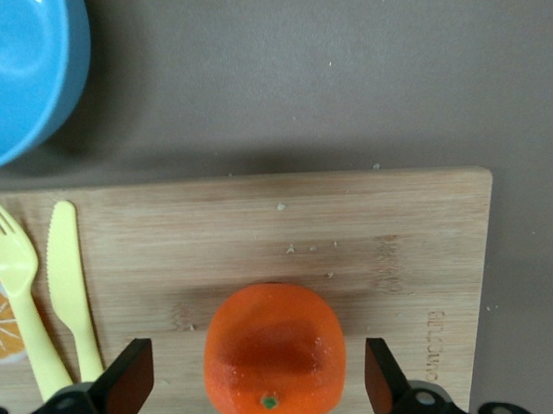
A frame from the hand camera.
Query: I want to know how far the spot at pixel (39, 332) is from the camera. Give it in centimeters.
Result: I'd say 21.4 centimeters.
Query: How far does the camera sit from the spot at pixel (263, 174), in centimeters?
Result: I'd estimate 20.5 centimeters.
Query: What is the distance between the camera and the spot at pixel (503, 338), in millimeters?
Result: It's 231 millimeters away.
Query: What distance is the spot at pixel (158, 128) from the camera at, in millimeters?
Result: Roughly 203 millimeters from the viewpoint.
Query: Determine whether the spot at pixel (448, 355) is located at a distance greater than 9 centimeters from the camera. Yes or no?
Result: Yes
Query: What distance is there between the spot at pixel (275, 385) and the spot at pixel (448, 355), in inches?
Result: It's about 4.8 inches.
